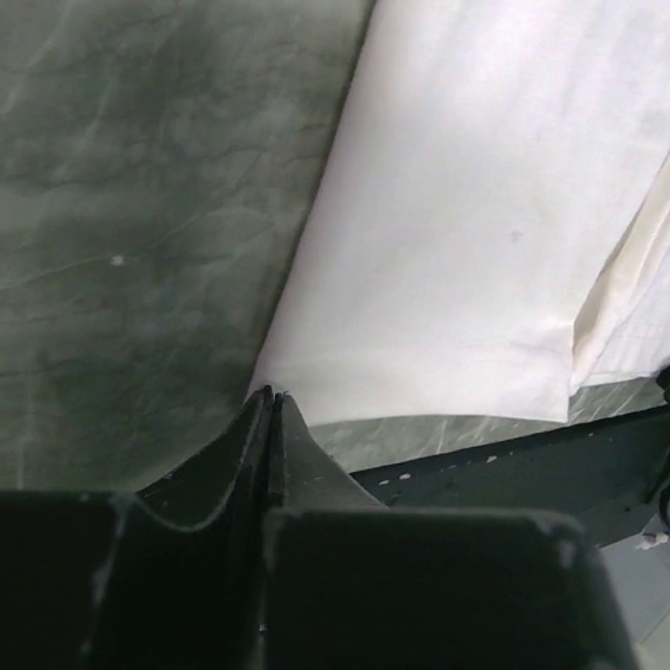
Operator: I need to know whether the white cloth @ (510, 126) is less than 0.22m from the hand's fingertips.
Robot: Yes
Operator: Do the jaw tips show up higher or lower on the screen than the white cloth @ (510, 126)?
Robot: Lower
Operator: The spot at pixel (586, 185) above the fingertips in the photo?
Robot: Yes
